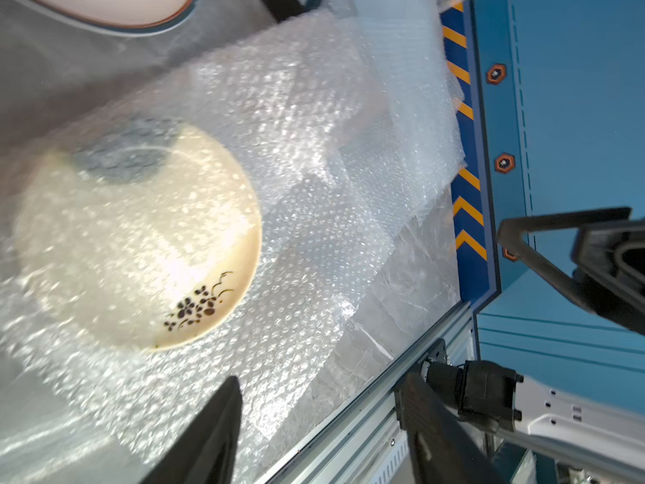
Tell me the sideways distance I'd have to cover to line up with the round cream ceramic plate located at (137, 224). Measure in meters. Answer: 0.132 meters left
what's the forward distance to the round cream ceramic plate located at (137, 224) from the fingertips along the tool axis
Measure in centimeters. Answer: 11.8 centimeters
